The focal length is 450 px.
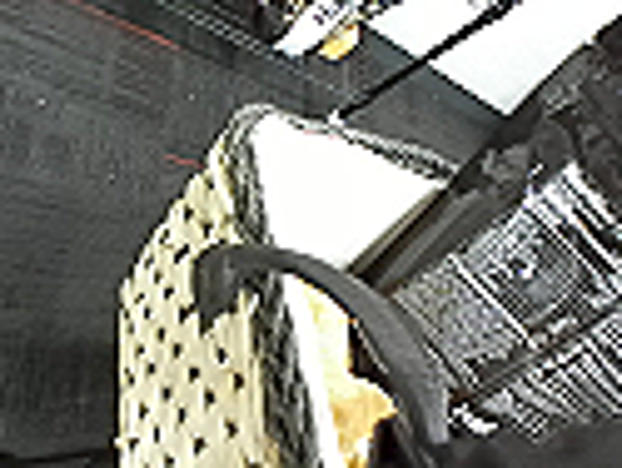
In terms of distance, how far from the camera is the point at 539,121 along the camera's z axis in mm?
244

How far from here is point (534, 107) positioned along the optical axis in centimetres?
24.6

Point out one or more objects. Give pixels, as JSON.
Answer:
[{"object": "white cloth liner", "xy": [330, 201]}, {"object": "dark loop handle", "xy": [365, 306]}]

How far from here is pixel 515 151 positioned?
10.03 inches

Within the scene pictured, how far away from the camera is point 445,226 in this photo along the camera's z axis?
28.5 centimetres

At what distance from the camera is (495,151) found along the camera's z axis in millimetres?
263

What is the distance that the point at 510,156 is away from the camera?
25.7cm
